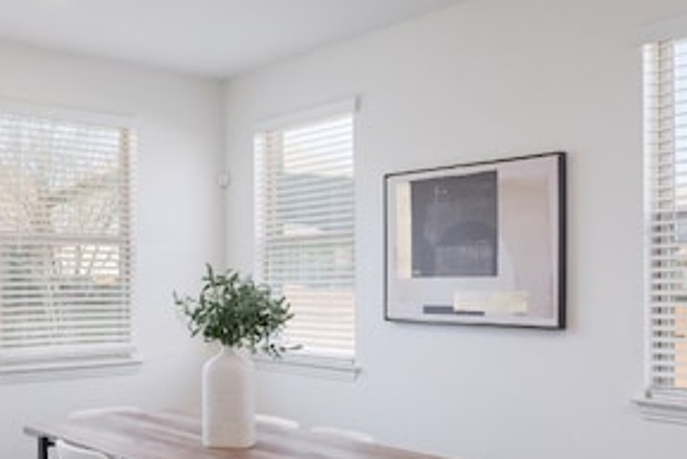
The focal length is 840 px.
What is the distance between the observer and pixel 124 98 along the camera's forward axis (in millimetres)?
5199

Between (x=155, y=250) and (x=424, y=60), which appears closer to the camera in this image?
(x=424, y=60)

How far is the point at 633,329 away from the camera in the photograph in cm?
358

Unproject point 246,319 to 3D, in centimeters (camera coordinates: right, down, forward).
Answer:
(-39, 36, 325)

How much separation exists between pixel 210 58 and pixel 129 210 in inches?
41.6

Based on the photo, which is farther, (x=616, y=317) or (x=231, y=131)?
(x=231, y=131)

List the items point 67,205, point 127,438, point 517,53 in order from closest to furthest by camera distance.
point 127,438 < point 517,53 < point 67,205

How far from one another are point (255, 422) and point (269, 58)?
8.23ft

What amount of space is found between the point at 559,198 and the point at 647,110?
0.49 m

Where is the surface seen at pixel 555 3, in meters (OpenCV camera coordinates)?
(0.92, -0.98, 3.94)

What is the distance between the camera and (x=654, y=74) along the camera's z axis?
11.9 ft

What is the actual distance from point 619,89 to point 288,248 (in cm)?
227

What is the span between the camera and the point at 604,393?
364 centimetres

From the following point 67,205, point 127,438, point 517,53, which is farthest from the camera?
point 67,205

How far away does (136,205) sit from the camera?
205 inches

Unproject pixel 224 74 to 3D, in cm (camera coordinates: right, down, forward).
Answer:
(-79, -101, 557)

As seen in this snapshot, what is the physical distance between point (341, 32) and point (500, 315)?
1.81 meters

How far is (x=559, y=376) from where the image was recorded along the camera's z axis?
12.4 ft

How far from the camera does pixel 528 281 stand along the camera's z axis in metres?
3.90

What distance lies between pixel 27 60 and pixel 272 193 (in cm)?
167

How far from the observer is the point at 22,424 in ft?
14.9

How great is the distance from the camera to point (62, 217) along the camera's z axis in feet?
16.0
